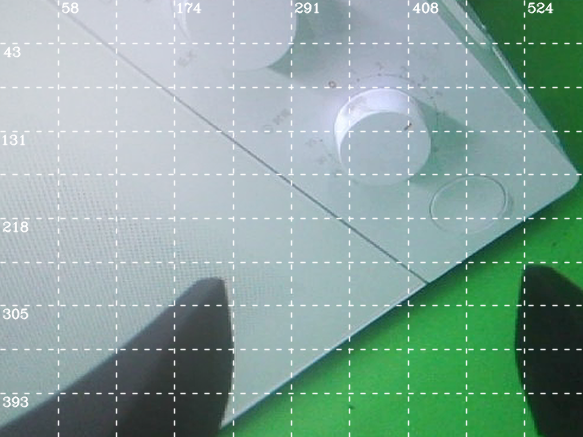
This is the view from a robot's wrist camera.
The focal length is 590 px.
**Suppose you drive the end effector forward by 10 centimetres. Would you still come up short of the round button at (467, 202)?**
yep

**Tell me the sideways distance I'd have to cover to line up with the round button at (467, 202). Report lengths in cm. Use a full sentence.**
To line the gripper up with the round button at (467, 202), it needs to move 5.1 centimetres right.

